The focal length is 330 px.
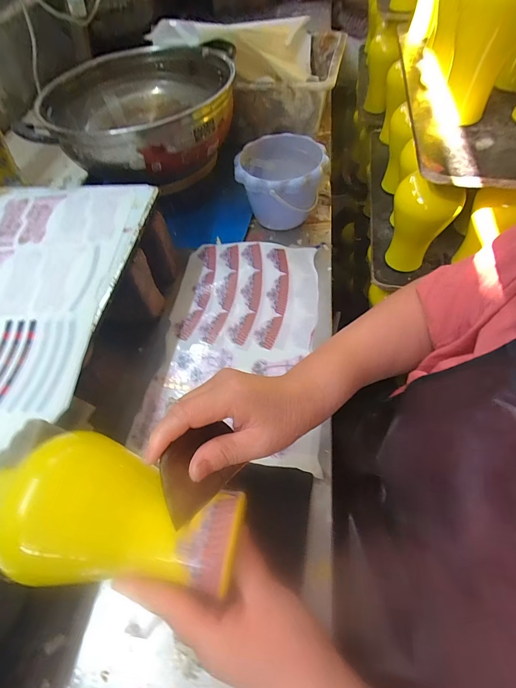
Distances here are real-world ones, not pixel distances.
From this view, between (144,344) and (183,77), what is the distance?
607 mm

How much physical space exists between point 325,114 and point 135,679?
3.693ft

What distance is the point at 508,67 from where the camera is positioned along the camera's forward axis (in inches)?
19.04

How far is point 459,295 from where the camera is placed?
0.297 metres

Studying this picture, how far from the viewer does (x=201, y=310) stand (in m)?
0.553

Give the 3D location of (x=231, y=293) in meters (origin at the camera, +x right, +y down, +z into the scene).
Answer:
(-0.045, -0.088, 0.574)

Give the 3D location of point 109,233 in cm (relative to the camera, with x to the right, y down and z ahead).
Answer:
(-20.8, -15.4, 46.4)

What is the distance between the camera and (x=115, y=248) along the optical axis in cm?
44.6

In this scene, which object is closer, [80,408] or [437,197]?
[80,408]

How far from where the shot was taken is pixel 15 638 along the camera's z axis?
332 mm

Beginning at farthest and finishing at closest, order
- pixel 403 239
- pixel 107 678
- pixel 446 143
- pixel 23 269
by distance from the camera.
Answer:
pixel 403 239 → pixel 446 143 → pixel 23 269 → pixel 107 678

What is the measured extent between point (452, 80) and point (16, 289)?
2.307 feet

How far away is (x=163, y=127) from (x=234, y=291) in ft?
0.872

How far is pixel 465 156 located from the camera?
0.478 metres

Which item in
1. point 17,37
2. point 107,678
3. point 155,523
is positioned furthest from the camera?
point 17,37

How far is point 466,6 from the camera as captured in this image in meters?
0.447

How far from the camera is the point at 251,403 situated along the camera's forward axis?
24.7 cm

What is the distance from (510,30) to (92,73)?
2.282ft

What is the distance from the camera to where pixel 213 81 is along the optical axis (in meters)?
0.659

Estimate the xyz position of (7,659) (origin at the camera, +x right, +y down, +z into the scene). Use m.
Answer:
(-0.245, 0.309, 0.325)

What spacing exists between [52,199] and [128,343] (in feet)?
0.837

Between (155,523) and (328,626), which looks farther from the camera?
(328,626)

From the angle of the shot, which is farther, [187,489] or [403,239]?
[403,239]
